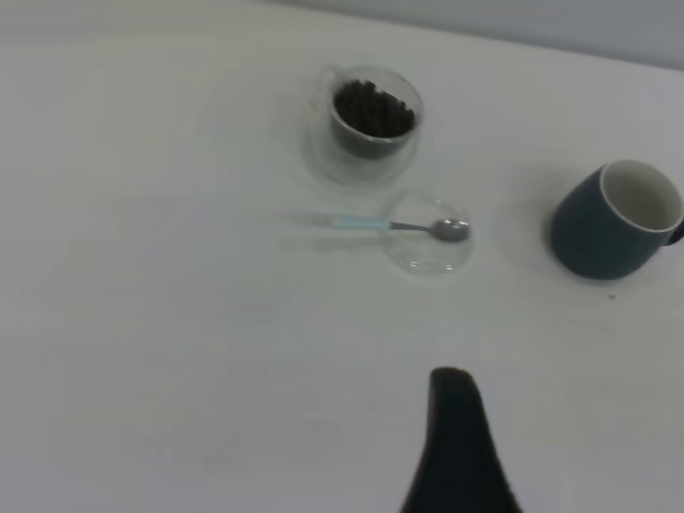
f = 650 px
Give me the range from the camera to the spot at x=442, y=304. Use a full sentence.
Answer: The camera sees the spot at x=442, y=304 at a depth of 574 millimetres.
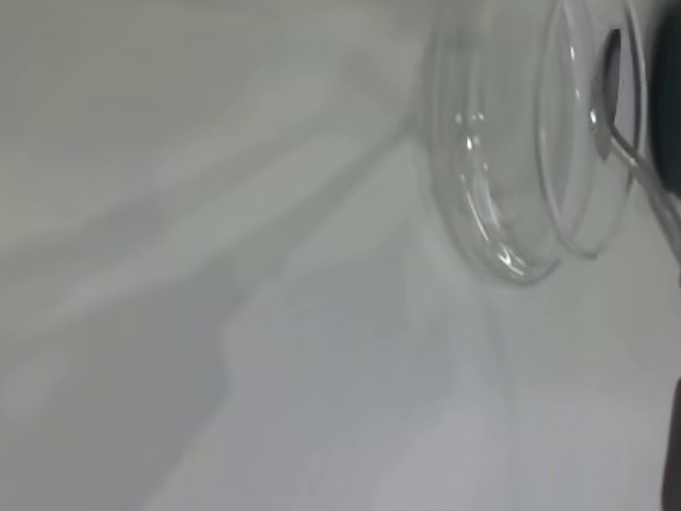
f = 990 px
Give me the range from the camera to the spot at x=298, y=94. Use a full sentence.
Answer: The camera sees the spot at x=298, y=94 at a depth of 190 millimetres.
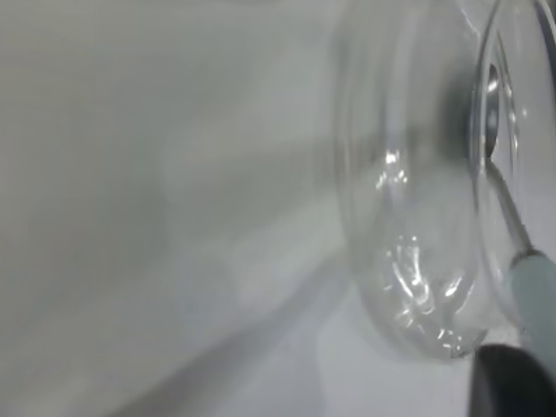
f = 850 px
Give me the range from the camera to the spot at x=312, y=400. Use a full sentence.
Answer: The camera sees the spot at x=312, y=400 at a depth of 167 millimetres.
